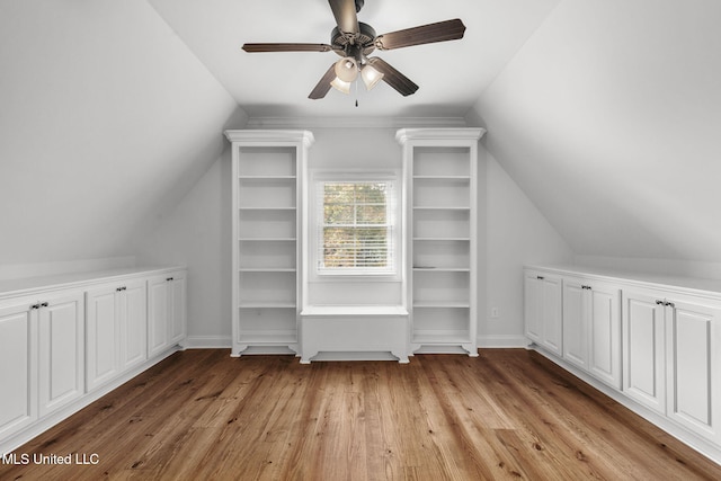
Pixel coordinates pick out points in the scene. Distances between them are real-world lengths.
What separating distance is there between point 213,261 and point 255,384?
5.27 ft

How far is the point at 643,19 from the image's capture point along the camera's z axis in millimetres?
1829

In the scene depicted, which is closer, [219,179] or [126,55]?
[126,55]

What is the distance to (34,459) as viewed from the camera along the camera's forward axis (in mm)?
2113

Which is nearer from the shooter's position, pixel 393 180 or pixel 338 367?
pixel 338 367

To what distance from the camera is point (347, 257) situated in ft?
14.0

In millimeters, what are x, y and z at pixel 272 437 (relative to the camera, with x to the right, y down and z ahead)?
(-556, 1239, 2352)

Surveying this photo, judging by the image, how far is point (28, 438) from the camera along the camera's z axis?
2295 millimetres

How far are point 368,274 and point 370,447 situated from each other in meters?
2.16

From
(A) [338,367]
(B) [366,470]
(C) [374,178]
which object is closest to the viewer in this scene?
(B) [366,470]

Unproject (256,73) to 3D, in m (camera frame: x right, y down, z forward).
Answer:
(-0.88, -1.40, 3.14)

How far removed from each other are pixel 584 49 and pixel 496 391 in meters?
2.52

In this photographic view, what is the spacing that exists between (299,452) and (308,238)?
94.0 inches

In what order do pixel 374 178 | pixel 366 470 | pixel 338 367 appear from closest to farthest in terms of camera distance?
1. pixel 366 470
2. pixel 338 367
3. pixel 374 178

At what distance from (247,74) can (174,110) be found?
0.67 metres

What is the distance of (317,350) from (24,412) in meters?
2.16

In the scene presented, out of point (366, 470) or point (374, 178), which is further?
point (374, 178)

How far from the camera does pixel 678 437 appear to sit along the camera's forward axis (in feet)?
7.63

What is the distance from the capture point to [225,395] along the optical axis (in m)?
2.97

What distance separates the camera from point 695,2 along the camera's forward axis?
160cm

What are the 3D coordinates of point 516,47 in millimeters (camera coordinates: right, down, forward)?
(1143, -1411, 2740)

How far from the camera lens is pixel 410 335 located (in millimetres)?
3920

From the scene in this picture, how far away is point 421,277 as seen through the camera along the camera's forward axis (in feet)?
13.8
